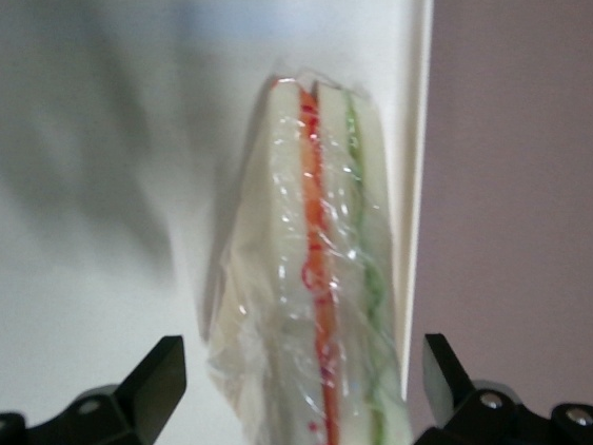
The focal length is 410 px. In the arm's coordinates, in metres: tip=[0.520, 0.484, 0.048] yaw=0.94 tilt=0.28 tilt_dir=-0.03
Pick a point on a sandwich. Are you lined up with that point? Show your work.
Sandwich: at (318, 294)
Where the gripper would land: (307, 338)
Error right in the image ≈ 0.004 m
Error up in the image ≈ 0.023 m
Image right, in the arm's axes = (cos(yaw), sin(yaw)) = (cos(0.94), sin(0.94)) = (0.590, 0.808)
Image up, in the arm's axes = (-sin(yaw), cos(yaw)) = (-0.808, 0.590)
Move = error right · image right + error up · image up = 0.004 · (0.590, 0.808) + 0.023 · (-0.808, 0.590) = (-0.016, 0.017) m
Goal = tip + move = (0.520, 0.484) + (-0.016, 0.017) = (0.504, 0.501) m
Length of the move = √((-0.016)² + 0.017²) = 0.023 m
Lined up (within 0.02 m)? 0.023 ≥ 0.02, so no
